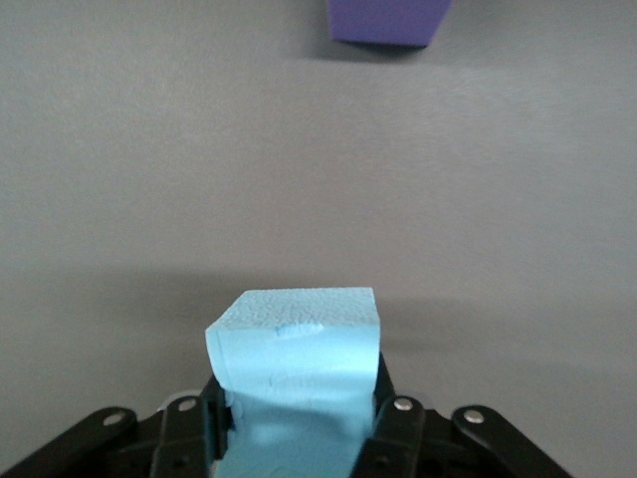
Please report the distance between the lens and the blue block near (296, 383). About 0.125 m from the camera.
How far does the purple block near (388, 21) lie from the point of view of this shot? Its depth is about 0.211 m.
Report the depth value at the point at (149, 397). It's roughly 0.273 m from the lens.
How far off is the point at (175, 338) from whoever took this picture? 0.267 m or so.
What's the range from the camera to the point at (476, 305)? About 0.253 m from the camera.
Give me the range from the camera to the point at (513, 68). Maybe 0.237 m.
